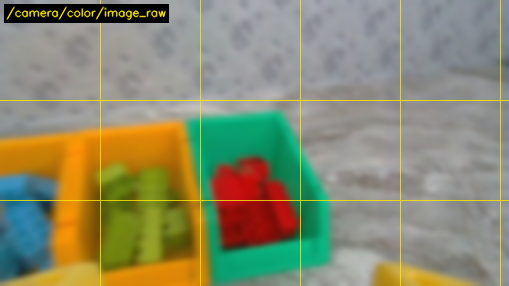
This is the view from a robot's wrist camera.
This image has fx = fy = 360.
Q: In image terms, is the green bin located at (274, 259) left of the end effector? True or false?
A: False
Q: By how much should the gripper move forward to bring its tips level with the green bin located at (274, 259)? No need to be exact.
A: Approx. 19 cm
